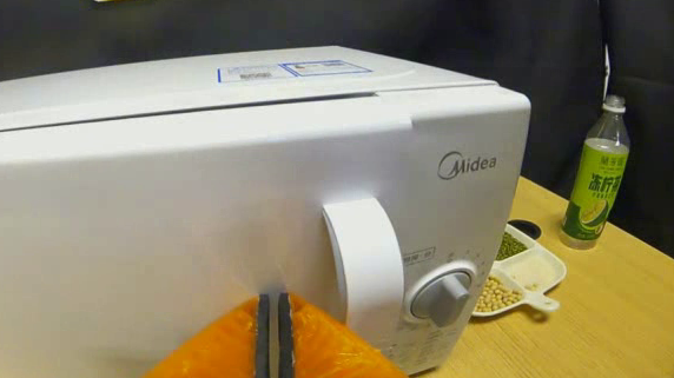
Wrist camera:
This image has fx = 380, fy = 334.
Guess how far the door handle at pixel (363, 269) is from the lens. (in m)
0.123

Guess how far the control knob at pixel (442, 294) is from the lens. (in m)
0.168

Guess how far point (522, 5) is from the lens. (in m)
0.586

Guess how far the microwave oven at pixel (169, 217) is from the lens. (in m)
0.114

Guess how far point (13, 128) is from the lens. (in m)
0.098

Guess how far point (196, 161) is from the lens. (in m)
0.108

